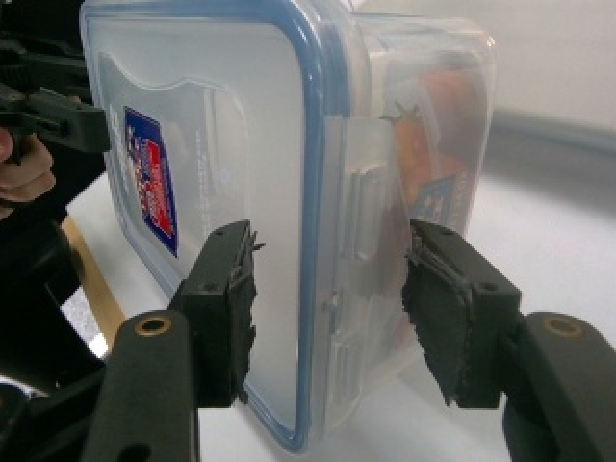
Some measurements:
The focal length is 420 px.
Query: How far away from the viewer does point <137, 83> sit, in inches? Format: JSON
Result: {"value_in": 7.4}
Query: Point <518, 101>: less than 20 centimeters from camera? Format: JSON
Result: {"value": false}
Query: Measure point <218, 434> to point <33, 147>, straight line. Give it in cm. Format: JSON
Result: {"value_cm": 21.6}
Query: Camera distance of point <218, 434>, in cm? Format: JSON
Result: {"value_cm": 23.2}
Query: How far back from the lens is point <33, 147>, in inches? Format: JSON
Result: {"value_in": 10.5}
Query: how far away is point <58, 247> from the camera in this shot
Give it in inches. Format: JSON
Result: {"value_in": 16.3}
